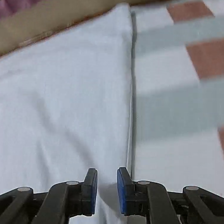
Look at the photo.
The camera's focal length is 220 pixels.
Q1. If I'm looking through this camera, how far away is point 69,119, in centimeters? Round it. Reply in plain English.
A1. Point 69,119 has a depth from the camera of 25 cm.

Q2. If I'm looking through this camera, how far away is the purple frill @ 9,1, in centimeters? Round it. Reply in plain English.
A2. The purple frill @ 9,1 has a depth from the camera of 38 cm.

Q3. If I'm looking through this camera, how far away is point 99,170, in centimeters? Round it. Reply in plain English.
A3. Point 99,170 has a depth from the camera of 20 cm.

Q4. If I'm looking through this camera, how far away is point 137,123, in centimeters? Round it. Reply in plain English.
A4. Point 137,123 has a depth from the camera of 22 cm.

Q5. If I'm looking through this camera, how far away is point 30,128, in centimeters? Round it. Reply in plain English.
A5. Point 30,128 has a depth from the camera of 27 cm.

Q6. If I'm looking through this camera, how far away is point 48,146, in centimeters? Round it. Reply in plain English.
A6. Point 48,146 has a depth from the camera of 24 cm.

